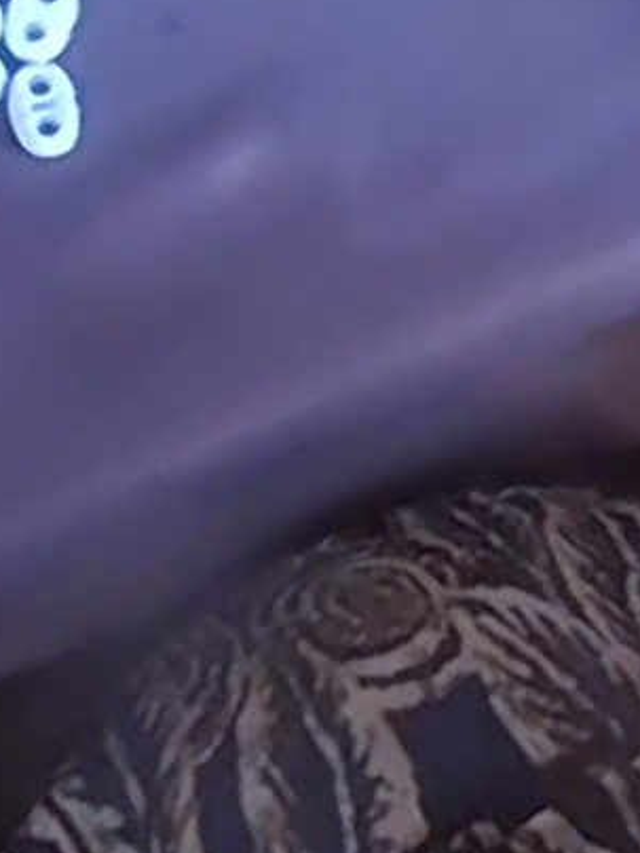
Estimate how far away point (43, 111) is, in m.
0.32
